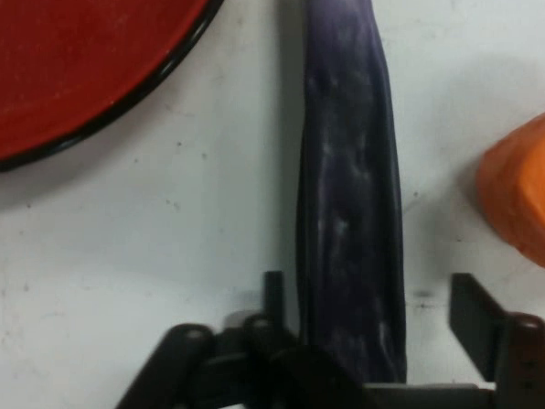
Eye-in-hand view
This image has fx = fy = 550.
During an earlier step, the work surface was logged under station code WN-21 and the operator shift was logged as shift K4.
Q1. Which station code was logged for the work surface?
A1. The station code logged for the work surface was WN-21.

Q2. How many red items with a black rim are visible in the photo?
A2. There is one red item with a black rim.

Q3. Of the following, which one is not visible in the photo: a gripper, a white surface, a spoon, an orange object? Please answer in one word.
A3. Spoon

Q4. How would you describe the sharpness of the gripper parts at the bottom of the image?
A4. Blurry and out of focus

Q5. Is the spot at <530, 199> in front of point <401, 218>, as seen from the camera?
A5. Yes

